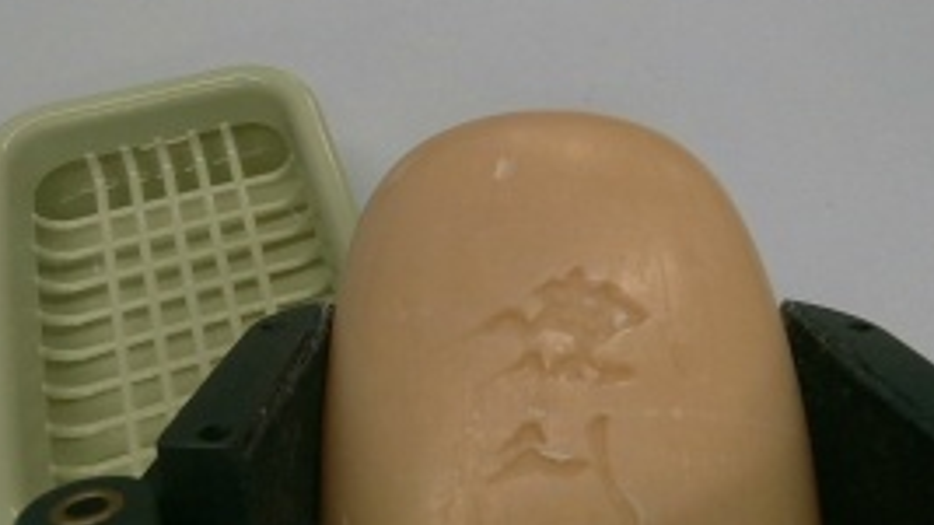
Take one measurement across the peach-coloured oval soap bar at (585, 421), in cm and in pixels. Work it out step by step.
True span ≈ 4.8 cm
Edge pixels: (330, 421), (802, 421)
Span in pixels = 802 - 330 = 472 px
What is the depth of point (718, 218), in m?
0.08
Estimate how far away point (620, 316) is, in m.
0.07
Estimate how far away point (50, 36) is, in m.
0.25
